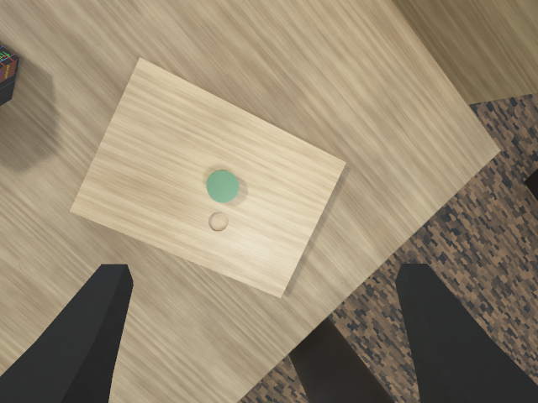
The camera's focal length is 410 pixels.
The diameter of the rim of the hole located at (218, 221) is 1.8 centimetres.
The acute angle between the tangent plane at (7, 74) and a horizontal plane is 90°.
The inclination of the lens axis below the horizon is 78°.
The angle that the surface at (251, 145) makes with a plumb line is 90°.
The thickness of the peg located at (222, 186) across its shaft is 2.7 centimetres.
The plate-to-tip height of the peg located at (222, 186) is 1.7 centimetres.
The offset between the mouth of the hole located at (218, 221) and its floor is 0.5 centimetres.
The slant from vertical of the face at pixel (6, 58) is 39°.
